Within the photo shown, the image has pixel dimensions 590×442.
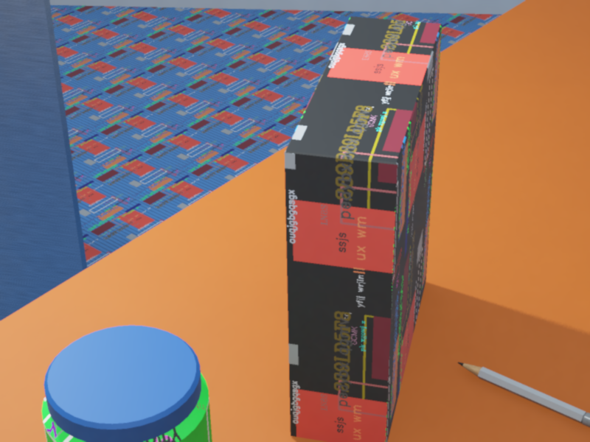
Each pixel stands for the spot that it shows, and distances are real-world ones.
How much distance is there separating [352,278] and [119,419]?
0.156 m

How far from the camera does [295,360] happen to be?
27.21 inches

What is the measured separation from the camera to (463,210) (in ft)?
3.091

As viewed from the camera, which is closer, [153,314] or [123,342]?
[123,342]

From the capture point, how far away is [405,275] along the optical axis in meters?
0.707

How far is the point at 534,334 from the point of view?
809 millimetres

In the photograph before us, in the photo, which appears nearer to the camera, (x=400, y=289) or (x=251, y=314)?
(x=400, y=289)

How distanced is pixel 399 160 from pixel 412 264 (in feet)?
0.501

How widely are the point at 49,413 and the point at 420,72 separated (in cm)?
29.1

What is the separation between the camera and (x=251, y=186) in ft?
3.204

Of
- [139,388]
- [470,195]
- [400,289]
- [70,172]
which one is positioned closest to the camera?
[139,388]

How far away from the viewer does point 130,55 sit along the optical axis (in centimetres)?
317.0

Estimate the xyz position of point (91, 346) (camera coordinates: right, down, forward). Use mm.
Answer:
(-110, 68, 619)

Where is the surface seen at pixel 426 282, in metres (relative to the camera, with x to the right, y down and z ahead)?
(0.099, 0.046, 0.861)

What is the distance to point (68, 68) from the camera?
310.6 cm

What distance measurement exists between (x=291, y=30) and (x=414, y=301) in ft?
8.449

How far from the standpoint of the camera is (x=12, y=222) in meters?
1.515
